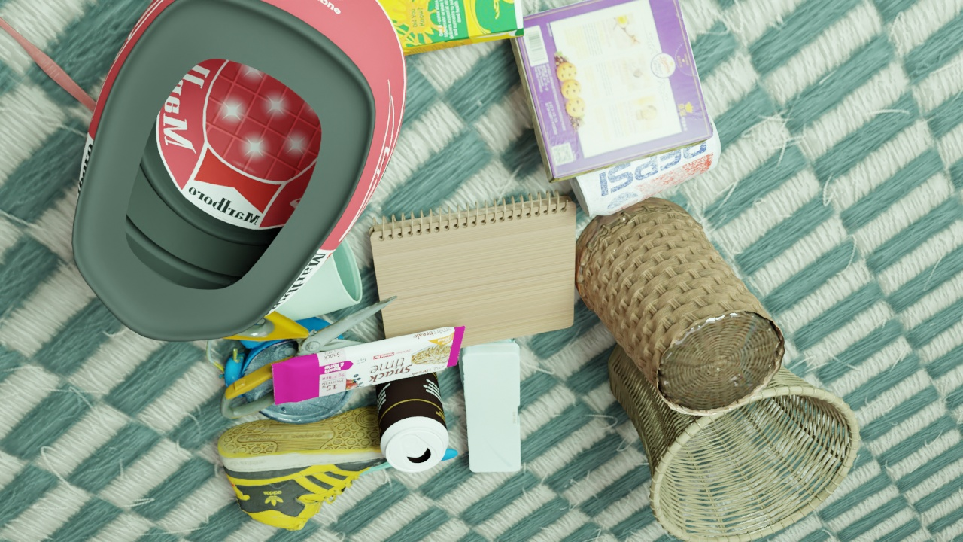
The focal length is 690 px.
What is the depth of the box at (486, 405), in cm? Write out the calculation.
Edge pixels: (489, 342), (490, 472)
Physical span ~ 15.6 cm
Apparent span = sqrt((490 - 489)**2 + (472 - 342)**2) = 130 px
Distance from the camera = focal length * physical span / apparent span = 690 * 15.6 / 130 = 82.8 cm
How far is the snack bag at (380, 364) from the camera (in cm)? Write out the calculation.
Edge pixels: (273, 384), (460, 347)
Physical span ~ 19.5 cm
Apparent span = sqrt((460 - 273)**2 + (384 - 347)**2) = 191 px
Distance from the camera = focal length * physical span / apparent span = 690 * 19.5 / 191 = 70.4 cm
